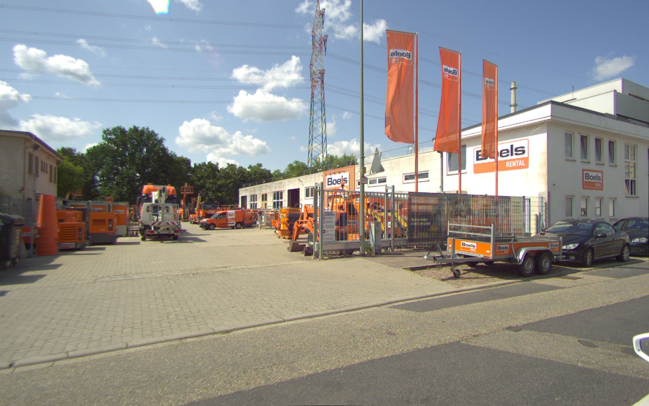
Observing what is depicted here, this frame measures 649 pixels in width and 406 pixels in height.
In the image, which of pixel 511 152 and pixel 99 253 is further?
pixel 511 152

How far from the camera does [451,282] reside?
798cm

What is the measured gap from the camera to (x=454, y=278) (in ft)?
26.7

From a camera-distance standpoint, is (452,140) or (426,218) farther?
(452,140)

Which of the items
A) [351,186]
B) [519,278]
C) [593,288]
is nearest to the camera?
[593,288]

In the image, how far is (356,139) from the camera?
33.7ft

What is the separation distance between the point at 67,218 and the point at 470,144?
21.7 meters

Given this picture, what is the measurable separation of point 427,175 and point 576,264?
1255 centimetres

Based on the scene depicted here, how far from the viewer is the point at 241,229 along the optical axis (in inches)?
1403

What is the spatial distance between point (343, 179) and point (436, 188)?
10.7m

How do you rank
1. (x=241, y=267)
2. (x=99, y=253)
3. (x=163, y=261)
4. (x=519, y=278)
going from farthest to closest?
1. (x=99, y=253)
2. (x=163, y=261)
3. (x=241, y=267)
4. (x=519, y=278)

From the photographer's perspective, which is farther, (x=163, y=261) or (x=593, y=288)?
(x=163, y=261)

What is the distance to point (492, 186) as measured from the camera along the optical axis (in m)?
18.0

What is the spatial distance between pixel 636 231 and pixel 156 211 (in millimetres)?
22021

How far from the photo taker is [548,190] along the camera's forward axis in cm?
1593

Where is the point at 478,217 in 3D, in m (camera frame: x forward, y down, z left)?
(13.77, 0.46, -6.26)

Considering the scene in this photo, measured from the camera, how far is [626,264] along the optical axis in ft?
34.7

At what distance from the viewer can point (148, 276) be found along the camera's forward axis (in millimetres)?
8726

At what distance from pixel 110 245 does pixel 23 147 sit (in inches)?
523

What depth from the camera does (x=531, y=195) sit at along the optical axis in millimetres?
16249

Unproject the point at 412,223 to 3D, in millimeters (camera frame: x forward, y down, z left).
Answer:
(12085, 644, -3093)

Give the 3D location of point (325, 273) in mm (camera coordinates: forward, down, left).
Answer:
(8696, 1719, 40)

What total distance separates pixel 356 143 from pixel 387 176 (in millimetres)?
15750
